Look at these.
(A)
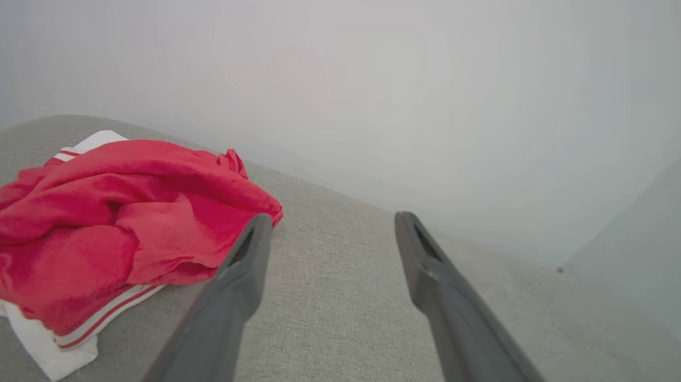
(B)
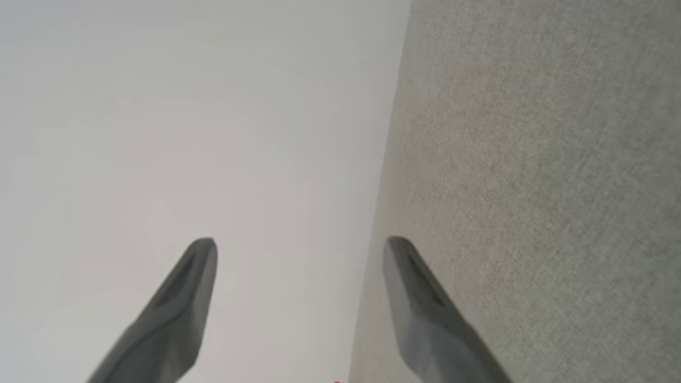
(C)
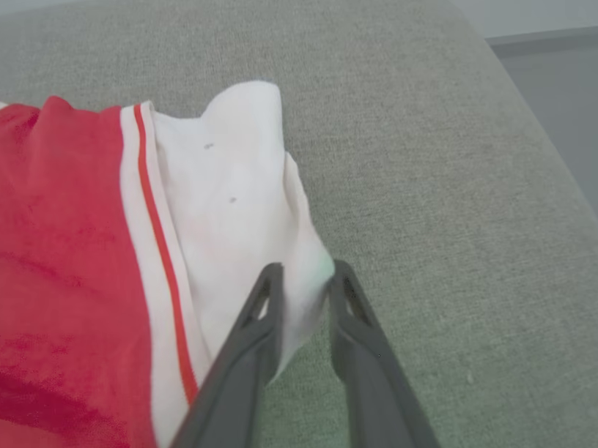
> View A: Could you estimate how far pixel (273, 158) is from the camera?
58.3 centimeters
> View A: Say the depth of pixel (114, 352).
19.1 centimeters
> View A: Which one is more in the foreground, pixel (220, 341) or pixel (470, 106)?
pixel (220, 341)
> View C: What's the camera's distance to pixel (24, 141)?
17.8 centimeters
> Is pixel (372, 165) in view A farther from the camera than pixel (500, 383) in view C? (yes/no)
yes
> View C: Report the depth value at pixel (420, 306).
16.0 centimeters
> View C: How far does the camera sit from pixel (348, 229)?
17.4 centimeters
